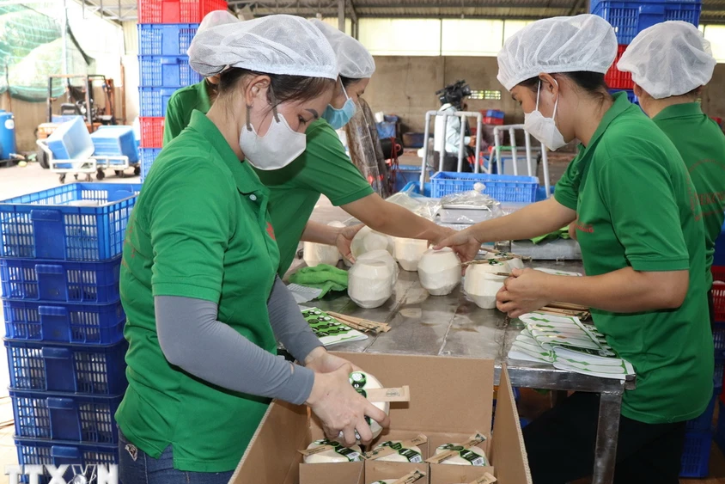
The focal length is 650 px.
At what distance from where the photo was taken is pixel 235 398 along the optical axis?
1.21 m

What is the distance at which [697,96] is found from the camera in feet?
8.98

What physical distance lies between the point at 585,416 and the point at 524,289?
13.7 inches

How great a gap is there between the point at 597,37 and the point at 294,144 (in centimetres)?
86

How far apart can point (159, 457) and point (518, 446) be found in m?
0.64

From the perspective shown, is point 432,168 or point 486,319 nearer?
point 486,319

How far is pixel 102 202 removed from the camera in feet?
10.3

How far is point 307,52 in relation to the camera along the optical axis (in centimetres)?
117

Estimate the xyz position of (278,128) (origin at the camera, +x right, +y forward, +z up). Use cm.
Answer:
(-16, 121, 21)

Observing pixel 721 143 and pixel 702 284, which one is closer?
pixel 702 284

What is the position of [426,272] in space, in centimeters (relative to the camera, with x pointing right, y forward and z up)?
(22, 217, -10)

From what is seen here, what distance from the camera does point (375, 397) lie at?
3.95ft

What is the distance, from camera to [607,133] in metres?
1.45

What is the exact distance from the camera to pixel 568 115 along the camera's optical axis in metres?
1.63

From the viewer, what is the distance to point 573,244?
2691 millimetres

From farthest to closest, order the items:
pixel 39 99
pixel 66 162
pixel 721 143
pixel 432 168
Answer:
pixel 39 99 > pixel 66 162 > pixel 432 168 > pixel 721 143

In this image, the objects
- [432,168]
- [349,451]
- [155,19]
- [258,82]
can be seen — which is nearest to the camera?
[258,82]

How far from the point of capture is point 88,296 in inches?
102

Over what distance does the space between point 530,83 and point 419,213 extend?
145 centimetres

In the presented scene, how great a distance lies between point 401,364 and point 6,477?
7.61ft

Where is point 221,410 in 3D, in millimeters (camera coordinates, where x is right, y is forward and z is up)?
(-259, 1192, -308)

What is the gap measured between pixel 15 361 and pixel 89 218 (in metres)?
0.75

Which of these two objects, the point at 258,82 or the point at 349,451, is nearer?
the point at 258,82
